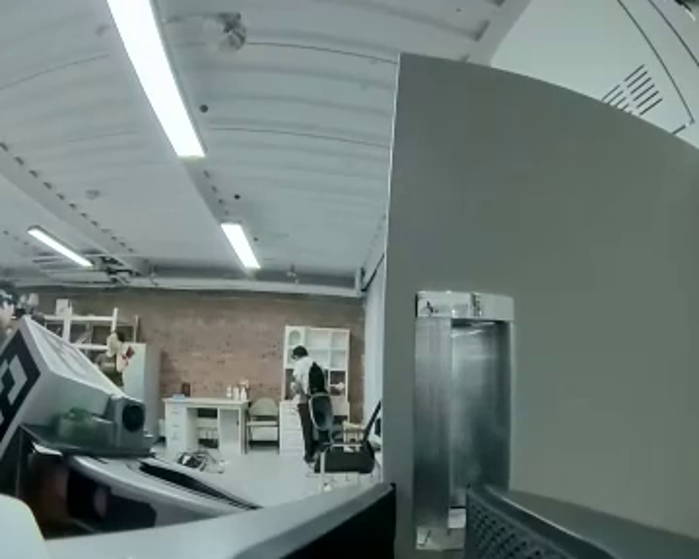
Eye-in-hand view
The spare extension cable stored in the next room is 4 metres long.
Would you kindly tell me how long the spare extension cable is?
The spare extension cable is 4 metres long.
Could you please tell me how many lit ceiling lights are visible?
There are three lit ceiling lights visible.
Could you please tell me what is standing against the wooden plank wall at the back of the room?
The back wall is brick, not wooden planks; a desk and shelves stand there.
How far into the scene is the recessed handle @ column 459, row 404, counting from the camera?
10.2 centimetres
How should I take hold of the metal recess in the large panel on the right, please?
Reach into the recess and pull gently.
